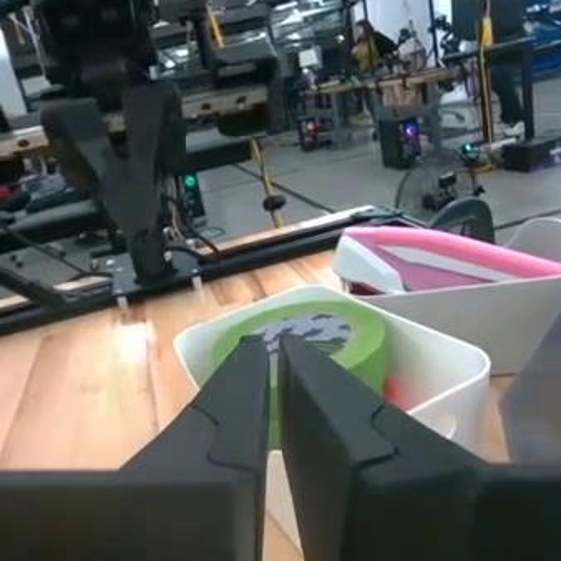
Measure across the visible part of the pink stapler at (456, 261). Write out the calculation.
True size ≈ 16.2 cm
Endpoints: (334, 261), (553, 261)
Size in the image = 553 − 334 = 219 px
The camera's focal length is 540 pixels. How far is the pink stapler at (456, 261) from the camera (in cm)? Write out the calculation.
Depth = focal length × true size / size in the image = 540 × 16.2 / 219 = 39.9 cm
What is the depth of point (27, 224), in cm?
122.9
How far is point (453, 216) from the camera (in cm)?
70.3
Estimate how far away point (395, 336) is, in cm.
36.5
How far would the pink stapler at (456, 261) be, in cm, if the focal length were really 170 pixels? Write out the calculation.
Depth = focal length × true size / size in the image = 170 × 16.2 / 219 = 12.6 cm
